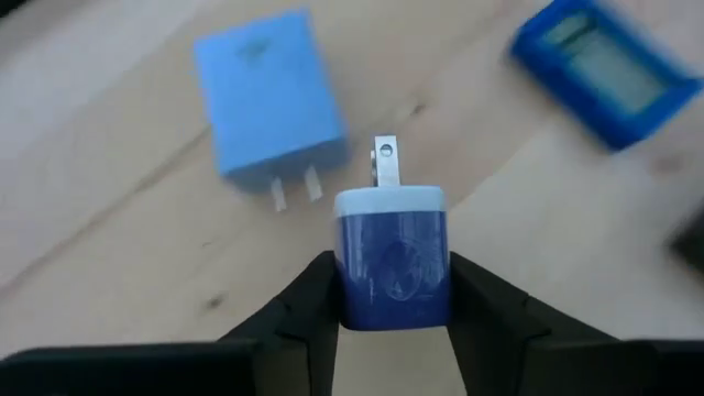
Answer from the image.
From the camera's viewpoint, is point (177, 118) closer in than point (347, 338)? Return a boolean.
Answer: False
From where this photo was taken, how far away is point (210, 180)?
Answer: 5.8 in.
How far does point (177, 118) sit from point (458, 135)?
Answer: 4.8 in.
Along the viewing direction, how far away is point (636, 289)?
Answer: 5.1 in.
